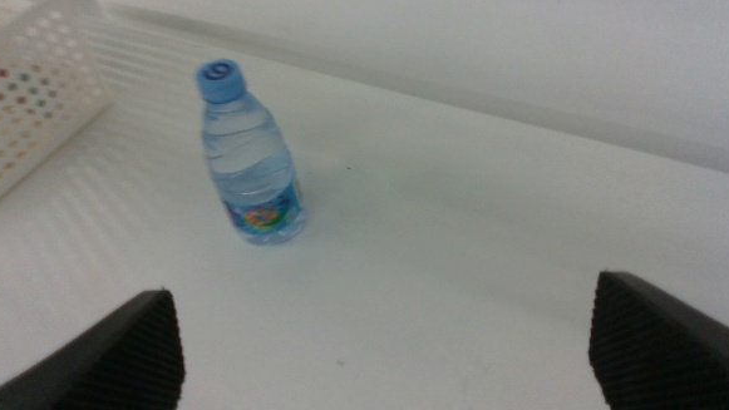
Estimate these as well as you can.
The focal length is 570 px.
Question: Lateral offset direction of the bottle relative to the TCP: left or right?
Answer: Going by the photo, left.

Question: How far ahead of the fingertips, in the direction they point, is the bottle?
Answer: About 31.3 centimeters.

